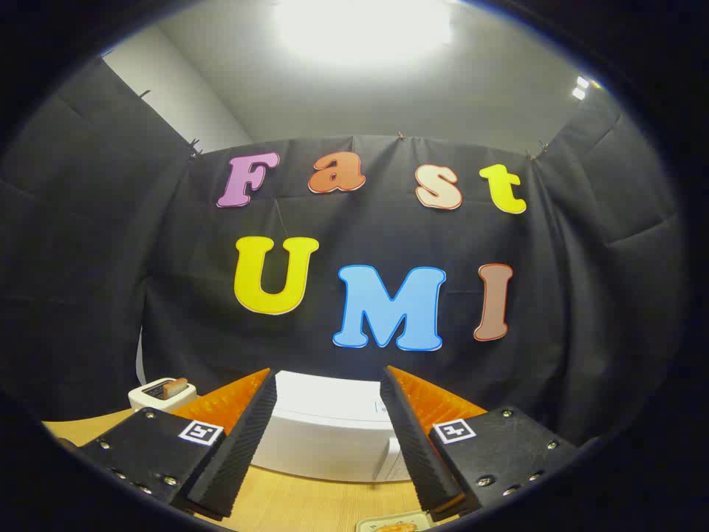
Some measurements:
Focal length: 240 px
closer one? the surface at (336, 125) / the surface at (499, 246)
The surface at (499, 246).
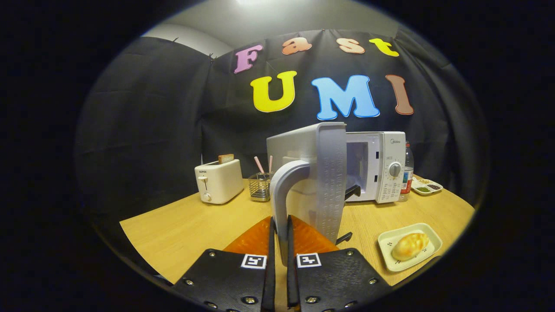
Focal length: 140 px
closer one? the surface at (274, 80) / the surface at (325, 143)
The surface at (325, 143).
